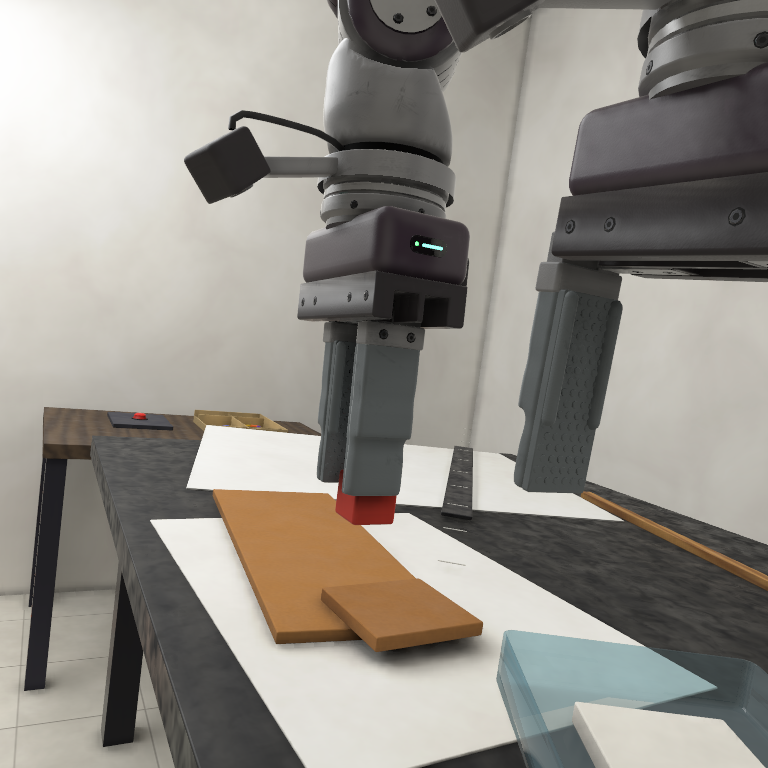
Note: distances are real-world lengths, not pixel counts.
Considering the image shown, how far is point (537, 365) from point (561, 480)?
0.147ft

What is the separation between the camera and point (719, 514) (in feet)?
6.469

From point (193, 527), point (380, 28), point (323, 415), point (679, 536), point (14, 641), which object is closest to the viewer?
point (380, 28)

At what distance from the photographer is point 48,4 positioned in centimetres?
214.1

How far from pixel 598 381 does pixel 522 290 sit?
8.883 feet

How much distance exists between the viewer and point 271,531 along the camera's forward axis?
3.298ft

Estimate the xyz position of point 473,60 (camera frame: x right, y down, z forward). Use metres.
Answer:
(0.389, -1.405, 2.872)

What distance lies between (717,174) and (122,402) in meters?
2.457

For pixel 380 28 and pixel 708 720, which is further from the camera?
pixel 708 720

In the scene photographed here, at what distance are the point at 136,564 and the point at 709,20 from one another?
0.856m

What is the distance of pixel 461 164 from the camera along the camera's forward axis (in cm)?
291.1

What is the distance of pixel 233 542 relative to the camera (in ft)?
3.158

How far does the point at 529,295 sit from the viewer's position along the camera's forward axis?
282.9 cm

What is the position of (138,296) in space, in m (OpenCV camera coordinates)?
(-0.883, -0.315, 2.377)

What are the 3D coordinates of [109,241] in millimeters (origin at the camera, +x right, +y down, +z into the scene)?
(-960, -498, 2311)

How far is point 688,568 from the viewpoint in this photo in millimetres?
1163

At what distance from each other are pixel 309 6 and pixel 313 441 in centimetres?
172.5

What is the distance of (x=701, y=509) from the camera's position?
6.646ft

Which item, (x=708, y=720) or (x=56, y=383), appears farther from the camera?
(x=56, y=383)

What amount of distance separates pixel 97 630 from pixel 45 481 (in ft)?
2.259

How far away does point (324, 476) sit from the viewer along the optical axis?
347 millimetres

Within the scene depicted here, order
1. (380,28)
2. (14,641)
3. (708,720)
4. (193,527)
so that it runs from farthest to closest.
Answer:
(14,641), (193,527), (708,720), (380,28)
